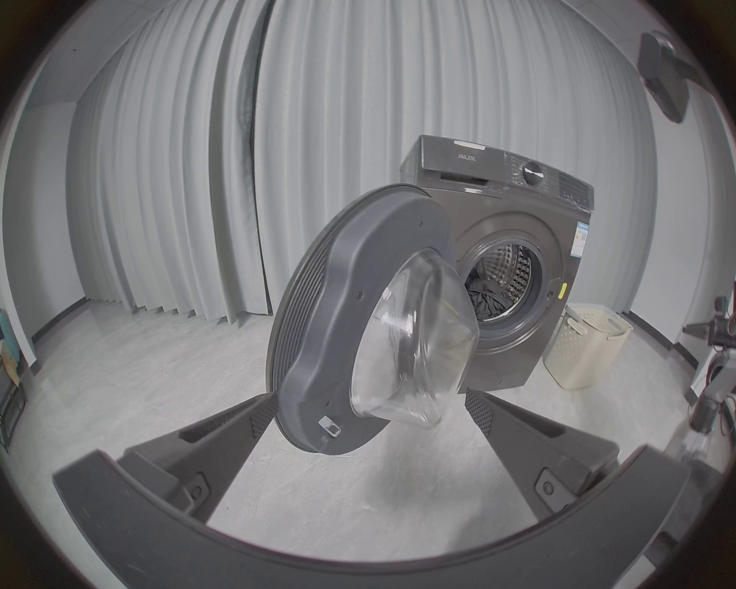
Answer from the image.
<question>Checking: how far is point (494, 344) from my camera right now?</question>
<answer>That's 23.4 inches.</answer>
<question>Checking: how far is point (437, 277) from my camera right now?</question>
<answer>That's 10.0 inches.</answer>
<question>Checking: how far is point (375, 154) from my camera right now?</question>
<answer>That's 32.2 inches.</answer>
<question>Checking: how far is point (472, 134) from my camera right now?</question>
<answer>That's 28.5 inches.</answer>
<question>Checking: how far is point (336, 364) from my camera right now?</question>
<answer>That's 7.1 inches.</answer>
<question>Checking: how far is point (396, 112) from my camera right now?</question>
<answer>That's 27.9 inches.</answer>
